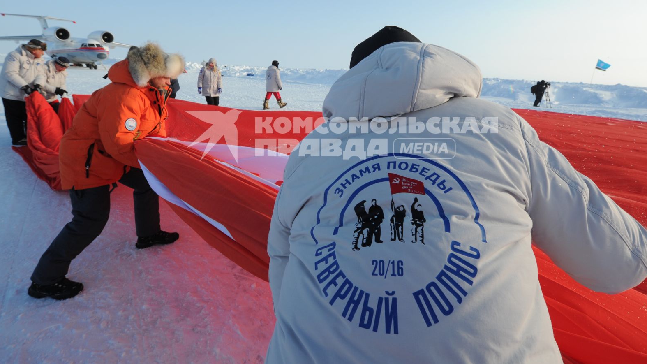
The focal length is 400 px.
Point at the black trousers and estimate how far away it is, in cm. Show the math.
Position in the image: (95, 223)
Opposite edges: (31, 277), (149, 185)
Size in pixels = sqrt((149 - 31)^2 + (277 - 185)^2) = 150 px
Actual size: about 79.1 cm
Distance = focal length * actual size / size in pixels = 400 * 79.1 / 150 = 210.9 cm
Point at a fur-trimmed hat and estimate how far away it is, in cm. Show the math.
Position in the image: (153, 63)
Opposite edges: (129, 62), (184, 64)
Size in pixels = sqrt((184 - 129)^2 + (64 - 62)^2) = 55 px
Actual size: about 31.6 cm
Distance = focal length * actual size / size in pixels = 400 * 31.6 / 55 = 229.8 cm
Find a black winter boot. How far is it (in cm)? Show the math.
Position in the image: (56, 289)
Opposite edges: (27, 292), (82, 288)
Size in pixels = sqrt((82 - 27)^2 + (292 - 288)^2) = 55 px
Actual size: about 27.6 cm
Distance = focal length * actual size / size in pixels = 400 * 27.6 / 55 = 200.7 cm
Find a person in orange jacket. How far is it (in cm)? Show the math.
Position in the image: (110, 163)
Opposite edges: (58, 298), (155, 45)
Size in pixels = sqrt((155 - 58)^2 + (298 - 45)^2) = 271 px
Actual size: about 150.1 cm
Distance = focal length * actual size / size in pixels = 400 * 150.1 / 271 = 221.5 cm
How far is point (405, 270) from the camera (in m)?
0.962
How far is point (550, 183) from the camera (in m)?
1.138
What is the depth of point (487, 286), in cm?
95.9
